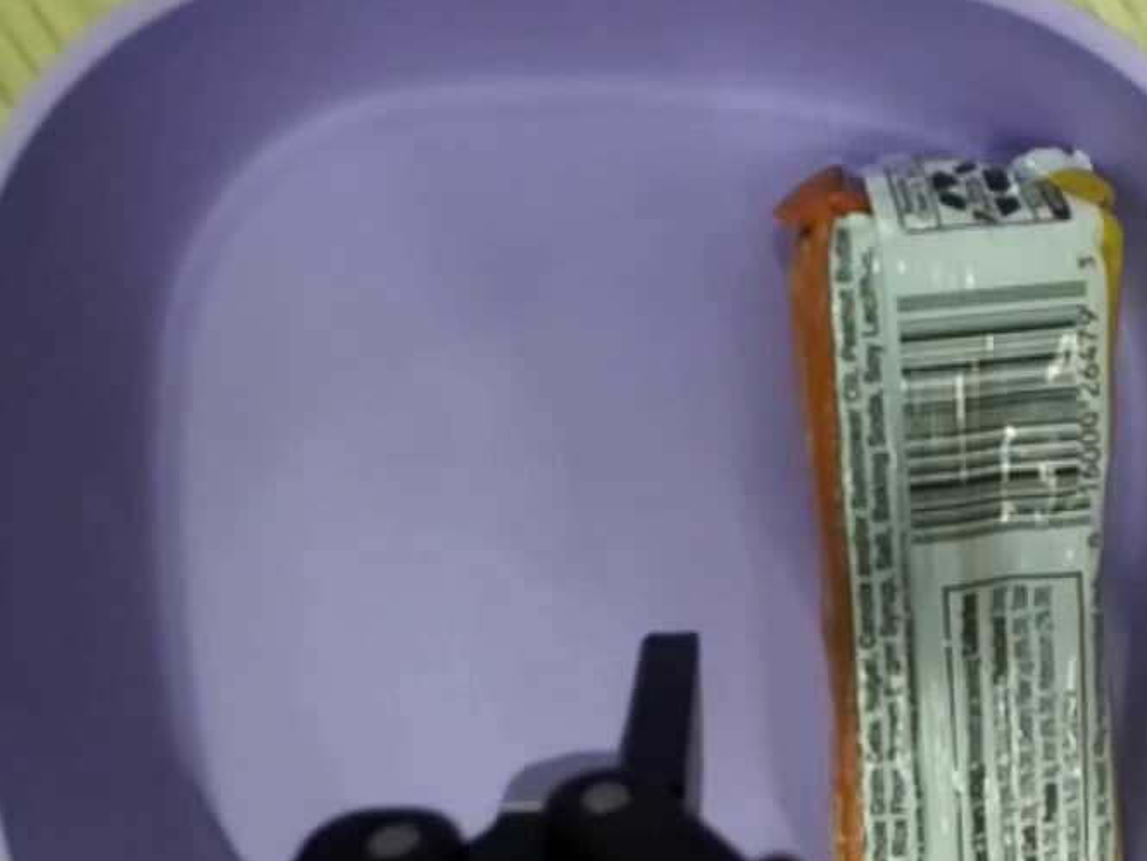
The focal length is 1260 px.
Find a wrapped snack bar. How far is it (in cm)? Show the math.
Position in the image: (970, 463)
Edges: (828, 573), (1101, 550)
Apparent size = √((1101 - 828)² + (573 - 550)²) = 274 px
Physical size ≈ 3.6 cm
Depth = focal length · physical size / apparent size = 1260 · 3.6 / 274 = 16.6 cm
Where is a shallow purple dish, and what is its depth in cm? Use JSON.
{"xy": [418, 427], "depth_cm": 19.5}
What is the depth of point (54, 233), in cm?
17.3
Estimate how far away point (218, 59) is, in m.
0.171
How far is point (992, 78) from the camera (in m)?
0.165
